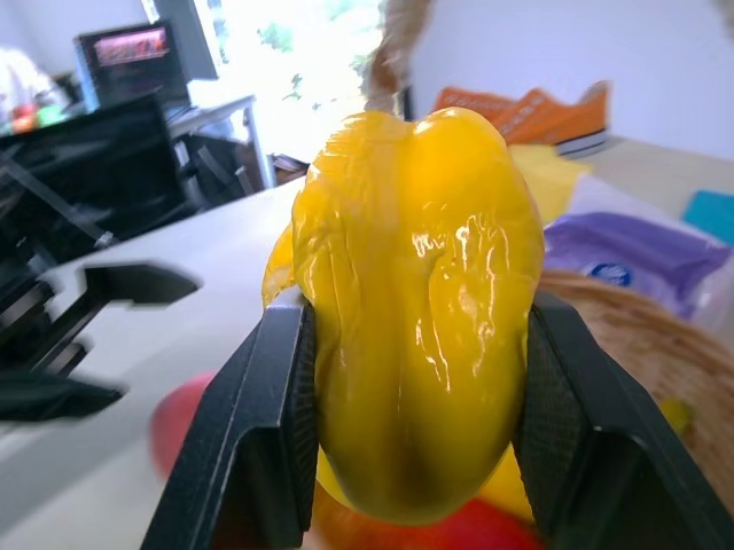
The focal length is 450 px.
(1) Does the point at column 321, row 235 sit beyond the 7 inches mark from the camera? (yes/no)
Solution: No
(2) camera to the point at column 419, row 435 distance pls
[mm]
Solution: 76
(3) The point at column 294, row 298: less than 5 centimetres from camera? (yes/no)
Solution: No
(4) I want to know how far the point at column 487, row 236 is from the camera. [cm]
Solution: 8.2
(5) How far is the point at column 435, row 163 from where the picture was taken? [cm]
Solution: 9.3
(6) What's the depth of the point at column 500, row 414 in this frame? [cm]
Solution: 7.3
